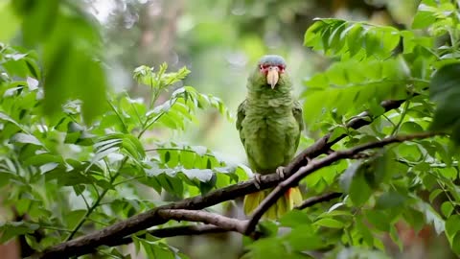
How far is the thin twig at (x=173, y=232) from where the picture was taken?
4.6 feet
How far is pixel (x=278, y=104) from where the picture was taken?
5.6 feet
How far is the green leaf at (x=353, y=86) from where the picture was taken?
3.5 feet
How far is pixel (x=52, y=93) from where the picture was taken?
2.8 feet
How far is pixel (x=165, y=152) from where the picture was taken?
4.6 feet
